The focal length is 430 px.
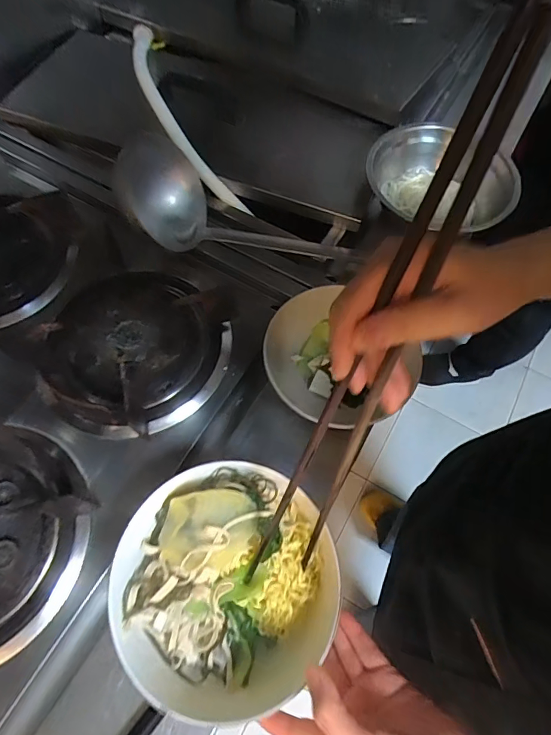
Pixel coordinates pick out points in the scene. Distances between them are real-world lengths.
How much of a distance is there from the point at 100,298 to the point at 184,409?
17.5 cm

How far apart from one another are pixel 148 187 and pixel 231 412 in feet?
0.984

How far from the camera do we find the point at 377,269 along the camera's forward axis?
22.8 cm

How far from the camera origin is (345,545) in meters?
1.106

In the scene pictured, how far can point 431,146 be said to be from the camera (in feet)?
1.939

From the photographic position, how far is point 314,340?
18.57 inches

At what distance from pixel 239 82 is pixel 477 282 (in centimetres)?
56.2

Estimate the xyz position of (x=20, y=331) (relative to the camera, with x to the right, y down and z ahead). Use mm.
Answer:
(-273, -39, 458)

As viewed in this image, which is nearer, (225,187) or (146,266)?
(146,266)

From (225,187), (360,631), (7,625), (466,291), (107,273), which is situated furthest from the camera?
(225,187)

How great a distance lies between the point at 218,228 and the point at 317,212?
0.135 meters

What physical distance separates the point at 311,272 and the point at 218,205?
17.2 cm

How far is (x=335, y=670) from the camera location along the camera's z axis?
327 mm

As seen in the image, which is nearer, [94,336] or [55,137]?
[94,336]

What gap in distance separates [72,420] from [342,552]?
851 millimetres

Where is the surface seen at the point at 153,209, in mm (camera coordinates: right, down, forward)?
(-156, -202, 546)

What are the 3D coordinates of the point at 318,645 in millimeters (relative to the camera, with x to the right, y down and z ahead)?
(33, 215, 332)

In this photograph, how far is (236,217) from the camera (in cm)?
58.9

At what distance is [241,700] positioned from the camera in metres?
0.314

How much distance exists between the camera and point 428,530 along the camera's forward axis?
54.6cm

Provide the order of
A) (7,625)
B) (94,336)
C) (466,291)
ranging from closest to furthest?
(466,291)
(7,625)
(94,336)

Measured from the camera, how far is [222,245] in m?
0.557

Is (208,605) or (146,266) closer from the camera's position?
(208,605)
